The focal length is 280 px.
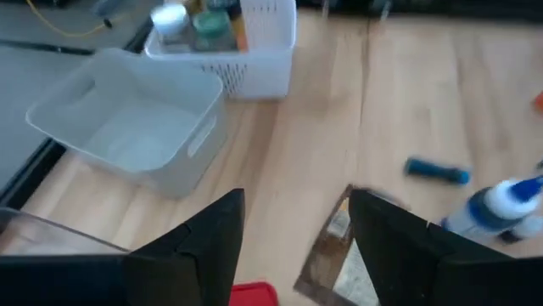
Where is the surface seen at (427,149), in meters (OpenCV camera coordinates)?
(0.194, -0.008, 0.345)

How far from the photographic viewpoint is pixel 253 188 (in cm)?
32.7

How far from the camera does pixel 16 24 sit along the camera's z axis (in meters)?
2.198

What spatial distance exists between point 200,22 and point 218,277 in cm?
32.9

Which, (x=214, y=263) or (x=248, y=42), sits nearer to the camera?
(x=214, y=263)

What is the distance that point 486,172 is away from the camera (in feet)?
1.059

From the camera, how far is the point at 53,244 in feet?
0.987

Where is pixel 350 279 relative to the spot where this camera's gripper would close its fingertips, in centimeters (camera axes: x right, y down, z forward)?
(6.5, 10.1, 15.7)

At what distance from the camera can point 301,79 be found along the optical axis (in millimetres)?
427

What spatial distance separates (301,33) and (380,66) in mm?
155

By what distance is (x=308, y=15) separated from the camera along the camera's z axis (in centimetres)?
52.3

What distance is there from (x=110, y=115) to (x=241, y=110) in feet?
0.623

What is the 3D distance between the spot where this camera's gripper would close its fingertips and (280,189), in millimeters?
217

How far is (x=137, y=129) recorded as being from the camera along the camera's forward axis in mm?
386

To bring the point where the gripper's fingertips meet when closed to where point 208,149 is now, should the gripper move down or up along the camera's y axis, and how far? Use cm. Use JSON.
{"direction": "up", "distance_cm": 2.7}

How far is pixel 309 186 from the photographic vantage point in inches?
12.79

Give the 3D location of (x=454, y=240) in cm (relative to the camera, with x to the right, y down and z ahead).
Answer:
(4.3, 2.0, 6.4)

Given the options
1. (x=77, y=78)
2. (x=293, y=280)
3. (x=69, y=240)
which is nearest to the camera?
(x=293, y=280)

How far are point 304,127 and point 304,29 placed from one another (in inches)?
9.13

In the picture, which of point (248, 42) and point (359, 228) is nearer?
point (359, 228)

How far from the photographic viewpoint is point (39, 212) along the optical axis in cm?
32.4

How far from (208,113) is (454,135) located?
31.1 cm

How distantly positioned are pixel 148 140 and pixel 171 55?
119 mm

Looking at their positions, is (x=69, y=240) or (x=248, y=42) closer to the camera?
(x=69, y=240)

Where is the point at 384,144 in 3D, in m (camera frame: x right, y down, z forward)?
(0.143, -0.015, 0.352)

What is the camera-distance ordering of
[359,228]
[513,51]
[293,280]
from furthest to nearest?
1. [513,51]
2. [293,280]
3. [359,228]

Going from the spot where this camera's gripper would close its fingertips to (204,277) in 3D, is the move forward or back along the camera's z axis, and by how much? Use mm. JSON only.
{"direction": "back", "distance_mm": 46}
